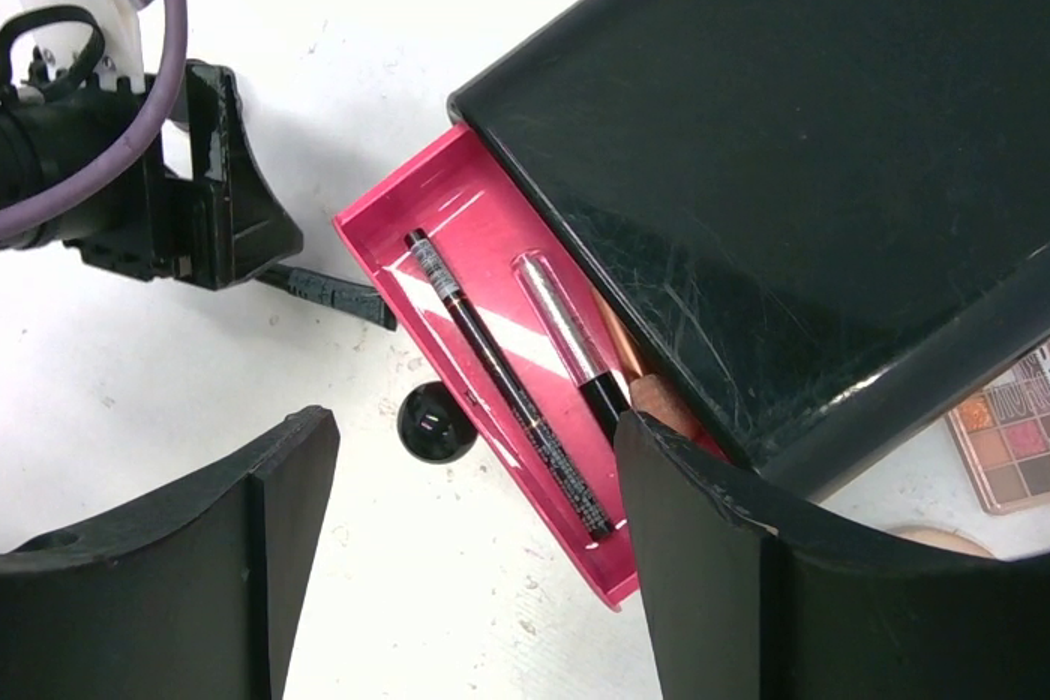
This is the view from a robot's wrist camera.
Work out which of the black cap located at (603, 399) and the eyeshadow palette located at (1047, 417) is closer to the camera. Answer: the black cap
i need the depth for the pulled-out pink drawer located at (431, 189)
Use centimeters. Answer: around 26.3cm
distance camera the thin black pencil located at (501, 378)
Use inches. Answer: around 9.9in
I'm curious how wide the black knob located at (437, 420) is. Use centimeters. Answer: around 2.5cm
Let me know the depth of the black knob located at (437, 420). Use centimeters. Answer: around 23.2cm
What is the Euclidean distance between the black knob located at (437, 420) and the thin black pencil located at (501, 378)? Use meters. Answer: around 0.033m
